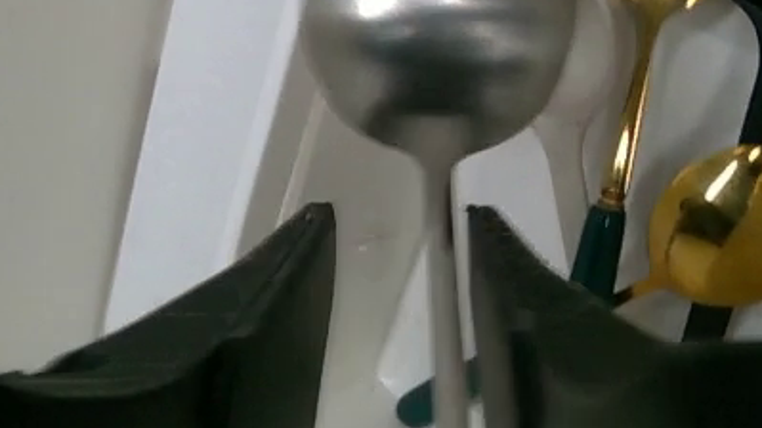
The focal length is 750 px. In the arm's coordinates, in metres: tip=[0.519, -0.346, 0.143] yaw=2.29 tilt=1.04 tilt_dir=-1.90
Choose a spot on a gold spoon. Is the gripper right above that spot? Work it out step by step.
Gold spoon: pixel (740, 222)
Spot straight below the gripper: (598, 183)
Error right in the picture: about 0.040 m
Error up in the picture: about -0.008 m
Picture right, in the arm's axes = (cos(yaw), sin(yaw)) = (cos(2.29), sin(2.29)) = (-0.659, 0.752)
Picture up, in the arm's axes = (-sin(yaw), cos(yaw)) = (-0.752, -0.659)
Move = error right * picture right + error up * picture up = 0.040 * (-0.659, 0.752) + (-0.008) * (-0.752, -0.659) = (-0.020, 0.035) m
Goal = tip + move = (0.519, -0.346) + (-0.020, 0.035) = (0.499, -0.311) m
Length of the move = sqrt((-0.020)^2 + 0.035^2) = 0.040 m
Lined up (within 0.02 m)? 0.040 >= 0.02, so no
